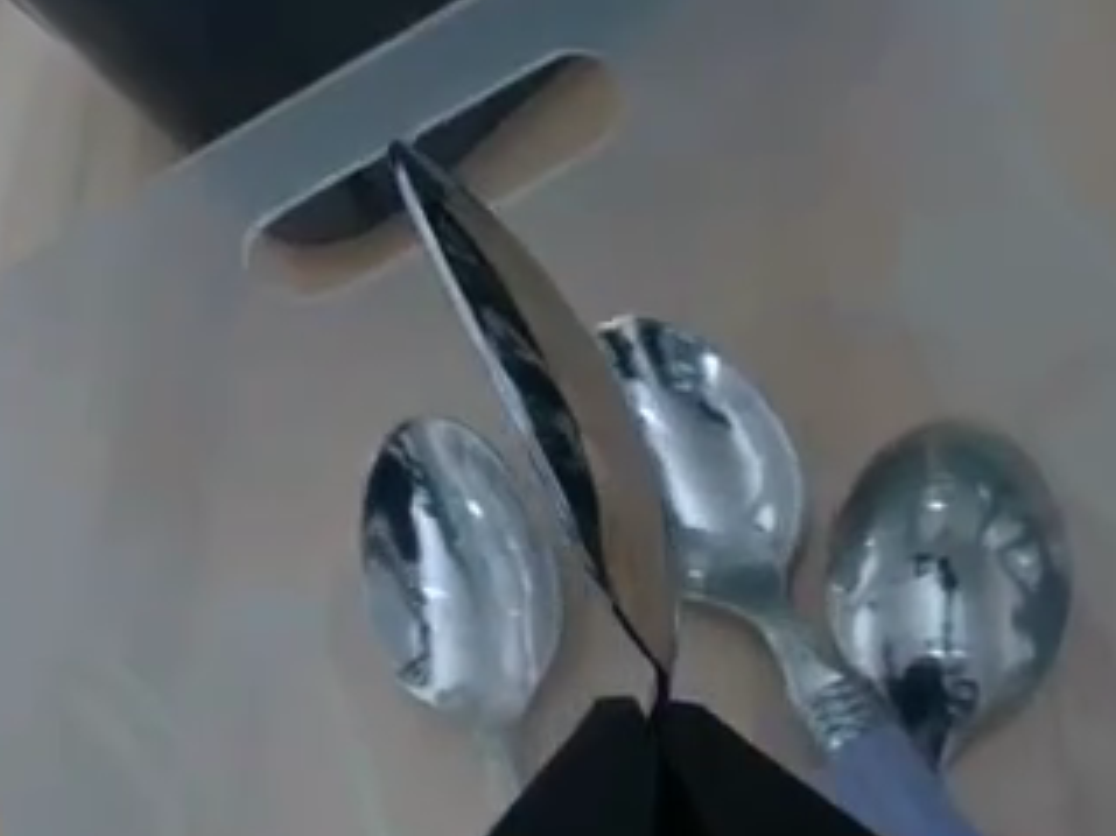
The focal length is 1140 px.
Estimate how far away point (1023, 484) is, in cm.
17.1
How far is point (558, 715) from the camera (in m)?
0.180
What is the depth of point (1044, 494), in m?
0.171
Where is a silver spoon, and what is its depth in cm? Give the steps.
Location: (949, 547)
Opposite edges: (866, 472), (1039, 682)
Span in the image = √((1039 − 866)² + (682 − 472)²) = 272 px
Real span ≈ 4.0 cm
Distance = focal length × real span ÷ span in the image = 1140 × 4.0 ÷ 272 = 16.8 cm
